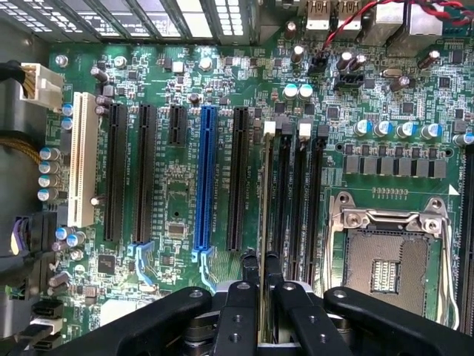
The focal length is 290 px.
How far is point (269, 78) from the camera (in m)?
0.188
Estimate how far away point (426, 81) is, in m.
0.180
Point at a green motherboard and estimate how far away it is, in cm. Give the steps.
Pixel: (375, 174)
Endpoints: (123, 189), (462, 175)
Size in the image = √((462 - 123)² + (189 - 175)²) = 339 px
Real size ≈ 21.7 cm
Depth = focal length × real size / size in the image = 290 × 21.7 / 339 = 18.6 cm
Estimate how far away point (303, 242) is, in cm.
18.4
